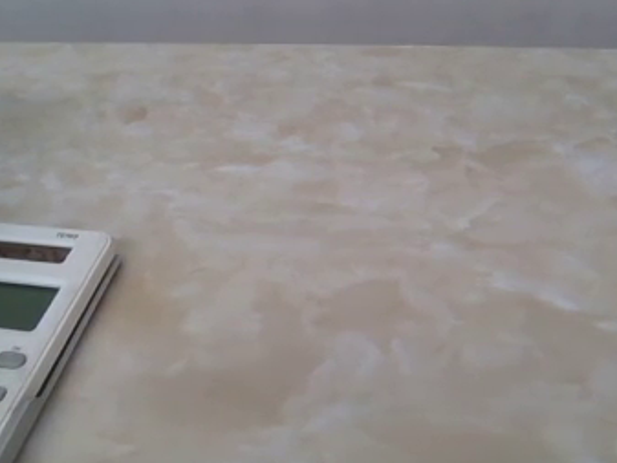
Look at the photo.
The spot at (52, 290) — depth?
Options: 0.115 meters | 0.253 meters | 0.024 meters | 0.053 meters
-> 0.253 meters
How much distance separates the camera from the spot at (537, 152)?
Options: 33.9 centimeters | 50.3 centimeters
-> 33.9 centimeters
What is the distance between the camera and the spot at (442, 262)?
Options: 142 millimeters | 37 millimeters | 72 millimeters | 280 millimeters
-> 280 millimeters
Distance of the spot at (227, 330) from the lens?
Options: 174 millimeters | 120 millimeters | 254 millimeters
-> 254 millimeters
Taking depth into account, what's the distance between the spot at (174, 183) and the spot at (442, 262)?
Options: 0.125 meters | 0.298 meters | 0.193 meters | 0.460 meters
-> 0.125 meters
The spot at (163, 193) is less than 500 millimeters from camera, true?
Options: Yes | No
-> Yes
